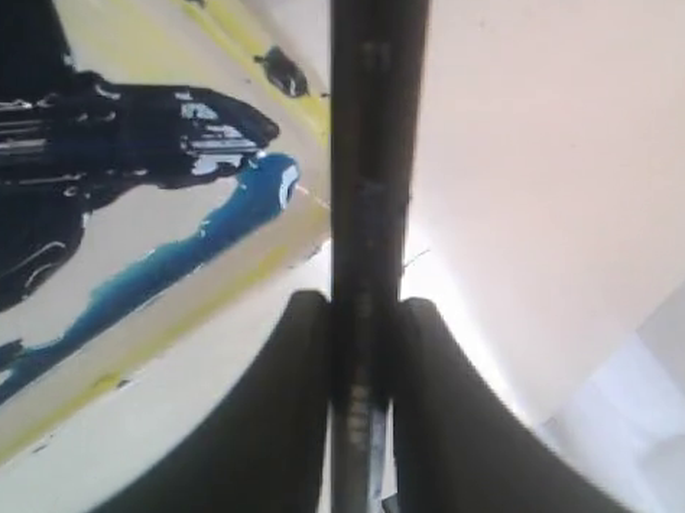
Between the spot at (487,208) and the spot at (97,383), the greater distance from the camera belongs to the spot at (487,208).
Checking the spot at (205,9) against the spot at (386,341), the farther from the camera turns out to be the spot at (205,9).
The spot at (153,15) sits 0.14 metres from the camera.
